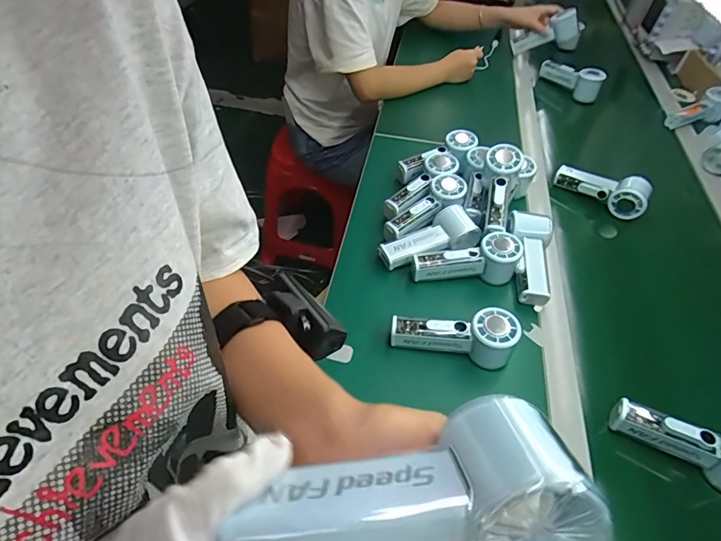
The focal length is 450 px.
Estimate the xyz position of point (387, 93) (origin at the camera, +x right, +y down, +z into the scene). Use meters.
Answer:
(0.068, -0.442, 1.121)

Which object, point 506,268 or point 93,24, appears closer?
point 93,24

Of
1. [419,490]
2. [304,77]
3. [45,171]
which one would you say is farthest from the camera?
[304,77]

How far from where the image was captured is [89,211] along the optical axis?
17.7 cm

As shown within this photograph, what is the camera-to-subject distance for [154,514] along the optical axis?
0.576 ft

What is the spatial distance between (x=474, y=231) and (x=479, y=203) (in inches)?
2.57

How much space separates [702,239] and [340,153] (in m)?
0.81

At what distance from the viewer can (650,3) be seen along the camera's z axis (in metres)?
1.19

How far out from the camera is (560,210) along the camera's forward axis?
0.89 m

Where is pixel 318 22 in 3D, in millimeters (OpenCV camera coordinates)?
(-86, -507, 911)

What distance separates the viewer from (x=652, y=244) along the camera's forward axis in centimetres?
109.6

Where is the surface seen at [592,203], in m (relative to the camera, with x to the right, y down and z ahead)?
(0.419, -0.122, 0.819)

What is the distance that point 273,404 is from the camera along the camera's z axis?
0.24 metres

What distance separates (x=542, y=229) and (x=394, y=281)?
23.5 cm

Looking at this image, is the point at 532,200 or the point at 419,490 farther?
the point at 532,200

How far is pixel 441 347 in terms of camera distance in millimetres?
575

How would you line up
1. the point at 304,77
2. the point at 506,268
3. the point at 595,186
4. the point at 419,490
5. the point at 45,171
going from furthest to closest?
the point at 304,77 → the point at 595,186 → the point at 506,268 → the point at 419,490 → the point at 45,171

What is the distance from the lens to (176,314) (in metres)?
0.20

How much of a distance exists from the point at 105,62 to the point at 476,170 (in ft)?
2.16

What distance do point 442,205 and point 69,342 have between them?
608 mm

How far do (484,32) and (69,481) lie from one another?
128.8cm

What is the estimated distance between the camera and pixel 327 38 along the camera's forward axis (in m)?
0.91

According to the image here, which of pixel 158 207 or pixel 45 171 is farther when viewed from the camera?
pixel 158 207
